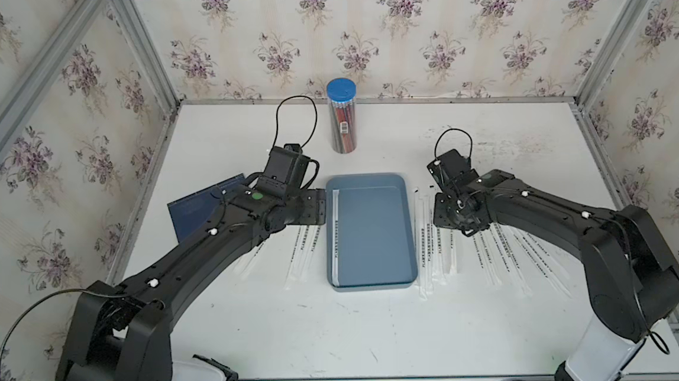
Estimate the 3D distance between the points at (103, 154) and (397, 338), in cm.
74.7
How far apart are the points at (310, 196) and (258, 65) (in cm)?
53.5
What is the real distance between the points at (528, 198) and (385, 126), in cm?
61.1
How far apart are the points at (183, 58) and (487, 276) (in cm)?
93.2
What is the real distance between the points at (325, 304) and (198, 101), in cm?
71.8
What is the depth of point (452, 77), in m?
1.232
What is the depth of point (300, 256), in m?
0.930
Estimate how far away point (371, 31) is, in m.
1.113
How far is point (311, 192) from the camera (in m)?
0.782
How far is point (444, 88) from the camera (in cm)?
126.0
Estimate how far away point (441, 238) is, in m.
0.958
